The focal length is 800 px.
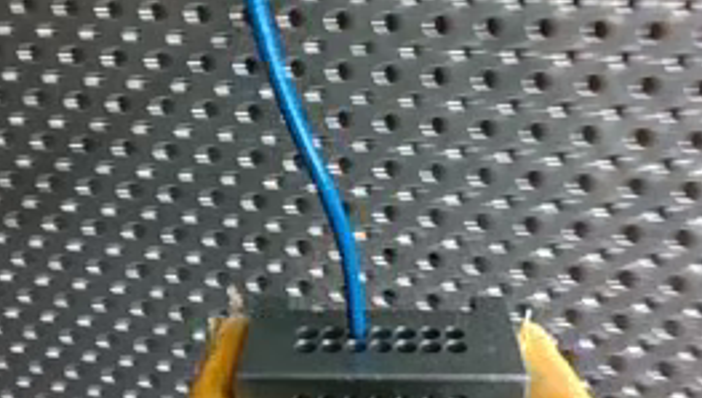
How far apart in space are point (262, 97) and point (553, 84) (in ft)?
0.39

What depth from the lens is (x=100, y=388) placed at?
416 millimetres

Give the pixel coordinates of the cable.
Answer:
[316,164]

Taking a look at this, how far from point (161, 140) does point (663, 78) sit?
0.21 meters

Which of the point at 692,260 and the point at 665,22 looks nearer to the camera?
the point at 665,22

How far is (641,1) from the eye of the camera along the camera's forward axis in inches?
11.72

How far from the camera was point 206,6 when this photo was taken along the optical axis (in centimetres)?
33.6

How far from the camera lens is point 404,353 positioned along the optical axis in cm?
12.3

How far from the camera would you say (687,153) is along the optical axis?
31.0 centimetres

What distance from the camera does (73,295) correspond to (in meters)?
0.40

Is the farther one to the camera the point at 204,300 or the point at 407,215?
the point at 204,300

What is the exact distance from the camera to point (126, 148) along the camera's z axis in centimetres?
36.9

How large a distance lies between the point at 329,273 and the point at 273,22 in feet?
0.37

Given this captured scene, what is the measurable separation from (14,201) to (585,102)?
0.27 meters

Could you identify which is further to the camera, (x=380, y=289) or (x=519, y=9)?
(x=380, y=289)

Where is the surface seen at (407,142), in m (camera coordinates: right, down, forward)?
(0.023, -0.023, 0.335)

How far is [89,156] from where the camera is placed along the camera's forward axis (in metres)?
0.37

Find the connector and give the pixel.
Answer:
[383,353]

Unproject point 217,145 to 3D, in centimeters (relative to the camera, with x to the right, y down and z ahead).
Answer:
(-5.8, -2.3, 35.4)
